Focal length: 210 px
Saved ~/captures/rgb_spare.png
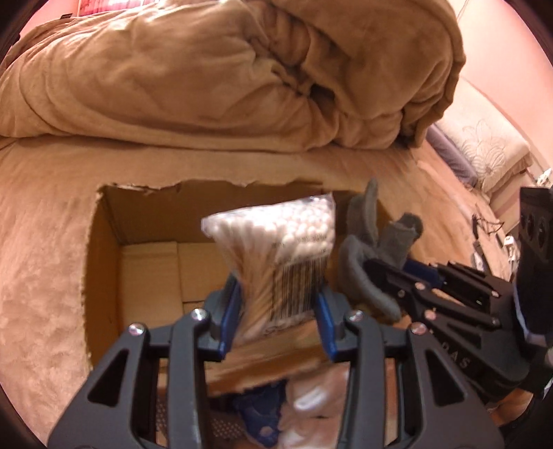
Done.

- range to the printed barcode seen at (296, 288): 9.3 cm
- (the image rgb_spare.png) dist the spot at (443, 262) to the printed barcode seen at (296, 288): 36.7 cm
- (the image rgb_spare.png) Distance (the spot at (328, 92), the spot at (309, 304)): 33.6 cm
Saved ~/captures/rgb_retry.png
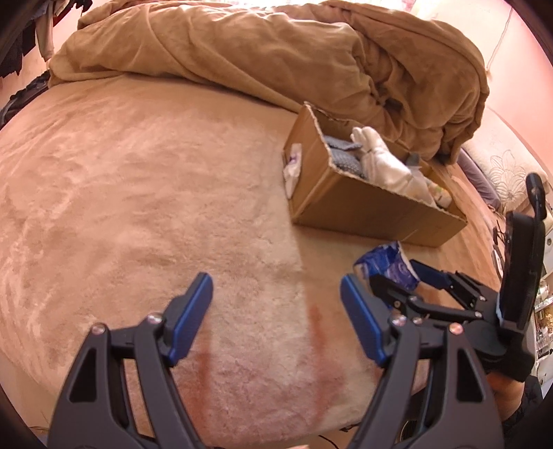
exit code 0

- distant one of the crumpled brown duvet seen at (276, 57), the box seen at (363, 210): the crumpled brown duvet
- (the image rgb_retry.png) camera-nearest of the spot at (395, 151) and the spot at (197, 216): the spot at (197, 216)
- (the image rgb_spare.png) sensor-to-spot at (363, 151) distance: 42.8 cm
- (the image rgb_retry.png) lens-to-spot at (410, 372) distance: 4.6 cm
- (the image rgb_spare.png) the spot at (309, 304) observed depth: 10.0 cm
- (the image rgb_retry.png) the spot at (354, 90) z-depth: 32.2 cm
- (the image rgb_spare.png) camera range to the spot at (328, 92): 30.0 cm
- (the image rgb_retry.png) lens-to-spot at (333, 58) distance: 27.7 cm
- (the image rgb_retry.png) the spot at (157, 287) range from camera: 11.9 cm
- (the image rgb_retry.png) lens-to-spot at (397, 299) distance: 13.5 cm
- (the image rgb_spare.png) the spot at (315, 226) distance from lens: 10.0 cm
